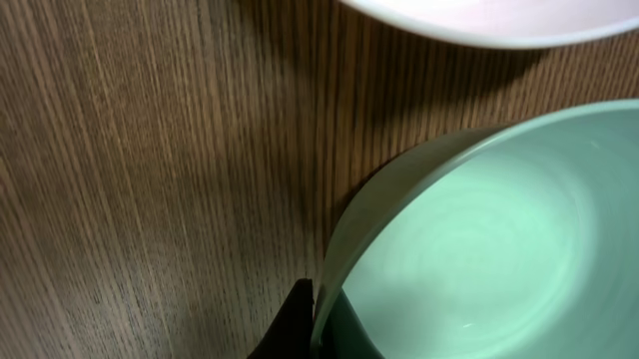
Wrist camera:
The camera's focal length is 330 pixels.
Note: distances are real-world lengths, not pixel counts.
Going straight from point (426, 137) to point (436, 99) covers 12 millimeters.
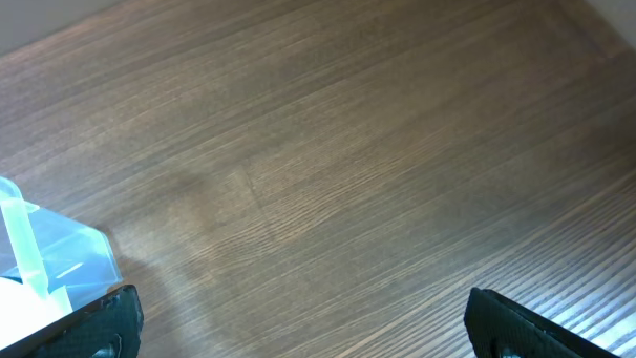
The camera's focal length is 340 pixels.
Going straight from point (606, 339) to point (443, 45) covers 354 millimeters.
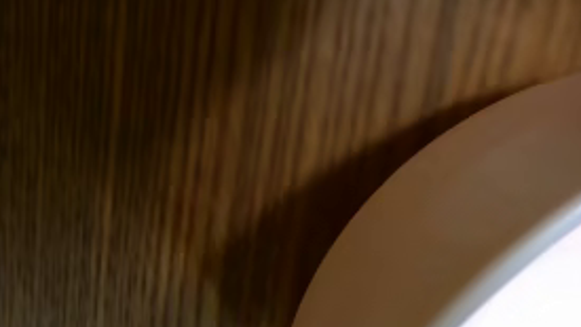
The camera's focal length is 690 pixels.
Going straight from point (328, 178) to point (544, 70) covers 37 millimeters.
